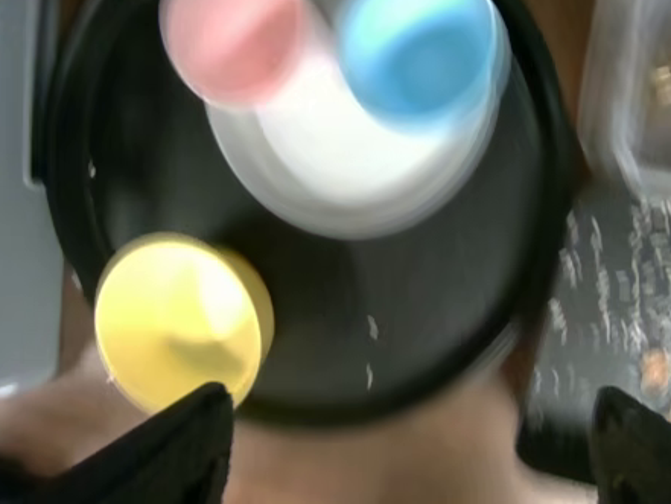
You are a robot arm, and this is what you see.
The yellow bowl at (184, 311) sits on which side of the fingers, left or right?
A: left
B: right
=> A
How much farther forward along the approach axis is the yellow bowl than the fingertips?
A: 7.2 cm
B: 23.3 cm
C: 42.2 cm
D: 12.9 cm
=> B
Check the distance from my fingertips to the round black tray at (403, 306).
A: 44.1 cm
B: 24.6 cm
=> B
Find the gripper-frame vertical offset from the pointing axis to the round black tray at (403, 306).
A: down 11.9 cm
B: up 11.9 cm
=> A
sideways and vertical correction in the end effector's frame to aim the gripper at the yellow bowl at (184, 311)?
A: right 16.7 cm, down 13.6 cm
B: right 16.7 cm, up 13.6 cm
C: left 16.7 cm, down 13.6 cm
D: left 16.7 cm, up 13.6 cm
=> C
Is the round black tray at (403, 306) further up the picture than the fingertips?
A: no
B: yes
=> B
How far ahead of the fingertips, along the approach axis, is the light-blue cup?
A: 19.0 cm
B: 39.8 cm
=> A
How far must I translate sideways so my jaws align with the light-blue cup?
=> Right 0.7 cm.
